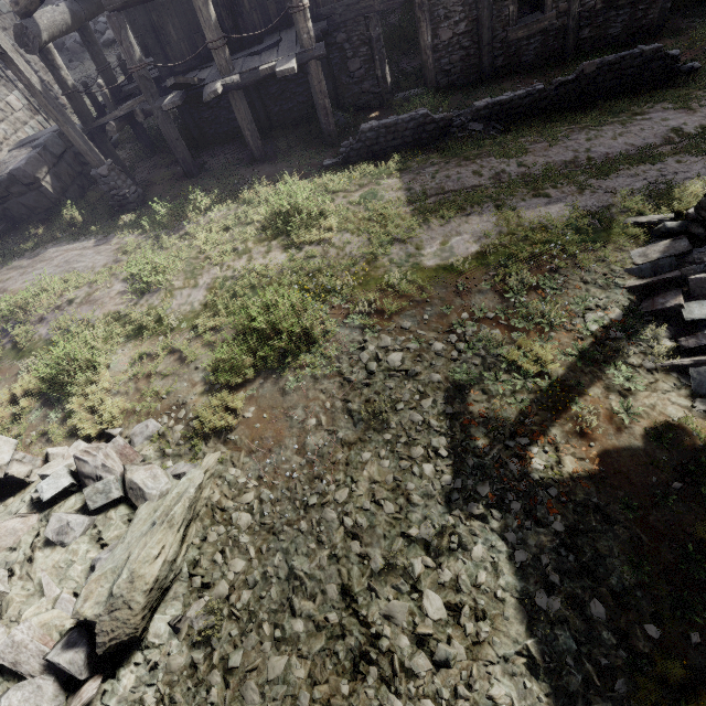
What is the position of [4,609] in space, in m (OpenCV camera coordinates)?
(-4.02, 2.96, 4.07)

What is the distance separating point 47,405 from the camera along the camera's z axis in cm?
662

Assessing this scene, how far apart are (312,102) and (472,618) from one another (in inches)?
516

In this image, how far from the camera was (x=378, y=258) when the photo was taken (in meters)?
7.20

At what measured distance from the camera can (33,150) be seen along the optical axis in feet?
37.2

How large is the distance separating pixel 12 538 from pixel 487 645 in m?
5.94

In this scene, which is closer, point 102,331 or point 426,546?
point 426,546

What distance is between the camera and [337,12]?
33.5 ft

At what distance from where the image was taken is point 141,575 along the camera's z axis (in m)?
3.74

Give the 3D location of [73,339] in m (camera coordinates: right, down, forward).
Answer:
(-5.94, -0.29, 7.50)

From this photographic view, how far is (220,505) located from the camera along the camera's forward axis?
16.1 feet

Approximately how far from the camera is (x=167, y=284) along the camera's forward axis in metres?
8.01

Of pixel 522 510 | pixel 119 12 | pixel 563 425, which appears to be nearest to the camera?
pixel 522 510

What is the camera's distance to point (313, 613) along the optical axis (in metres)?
3.99

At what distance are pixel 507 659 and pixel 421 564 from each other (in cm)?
110

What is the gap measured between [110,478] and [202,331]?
301 centimetres

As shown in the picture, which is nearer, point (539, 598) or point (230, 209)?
point (539, 598)

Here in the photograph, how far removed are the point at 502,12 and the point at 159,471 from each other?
1461 centimetres

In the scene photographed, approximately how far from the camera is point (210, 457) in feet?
17.3

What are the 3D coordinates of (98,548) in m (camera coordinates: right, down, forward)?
(-3.27, 2.52, 4.54)

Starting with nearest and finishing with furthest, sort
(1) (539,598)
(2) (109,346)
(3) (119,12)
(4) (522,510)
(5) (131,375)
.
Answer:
(1) (539,598) → (4) (522,510) → (5) (131,375) → (2) (109,346) → (3) (119,12)

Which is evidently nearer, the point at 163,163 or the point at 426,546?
the point at 426,546

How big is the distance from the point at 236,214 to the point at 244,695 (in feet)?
30.3
